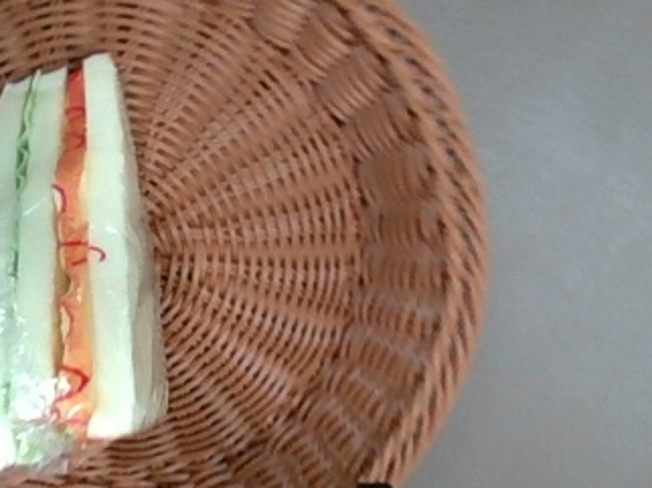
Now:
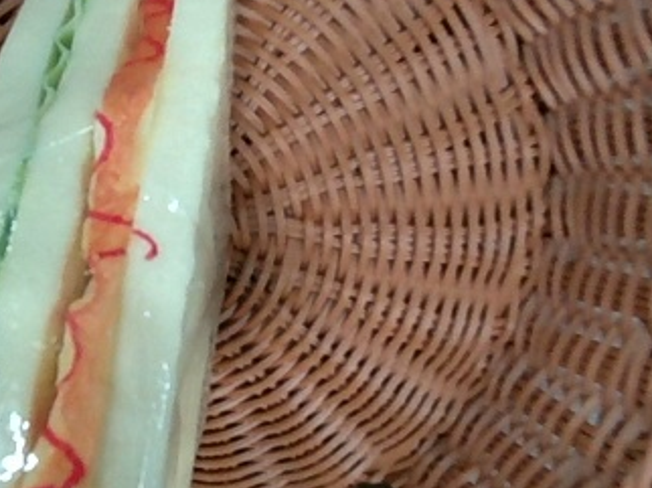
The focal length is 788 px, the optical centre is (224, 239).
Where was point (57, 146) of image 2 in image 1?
[34, 210]
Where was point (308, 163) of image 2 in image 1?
[196, 189]
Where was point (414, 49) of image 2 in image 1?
[246, 103]
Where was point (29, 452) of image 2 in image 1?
[55, 379]
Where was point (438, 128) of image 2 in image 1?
[274, 149]
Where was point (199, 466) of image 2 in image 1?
[173, 414]
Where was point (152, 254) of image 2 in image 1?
[103, 258]
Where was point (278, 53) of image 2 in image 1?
[160, 124]
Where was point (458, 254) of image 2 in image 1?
[308, 226]
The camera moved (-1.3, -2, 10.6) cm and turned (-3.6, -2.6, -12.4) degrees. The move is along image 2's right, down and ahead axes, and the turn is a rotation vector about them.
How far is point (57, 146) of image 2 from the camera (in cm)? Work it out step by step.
In image 1: (34, 210)
Lens distortion: small
Without the rotation = (34, 210) rotated by (3.6, 2.6, 12.4) degrees = (86, 125)
Parallax in x = 86 − 57 = 29 px
Pixels from centre = 86 − 224 = -138 px
Depth = (focal length × move right − pixels from centre × move ahead) / parallax = (788 × (-1.3) − (-138) × 10.6) / 29 = (-1024.4 − (-1462.8)) / 29 = 438.4 / 29 = 15.1 cm
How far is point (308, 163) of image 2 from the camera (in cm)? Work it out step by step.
In image 1: (196, 189)
Lens distortion: small
Without the rotation = (196, 189) rotated by (3.6, 2.6, 12.4) degrees = (248, 138)
Parallax in x = 248 − 308 = -60 px
Pixels from centre = 248 − 224 = 24 px
Depth = (focal length × move right − pixels from centre × move ahead) / parallax = (788 × (-1.3) − 24 × 10.6) / (-60) = (-1024.4 − 254.4) / (-60) = -1278.8 / (-60) = 21.3 cm
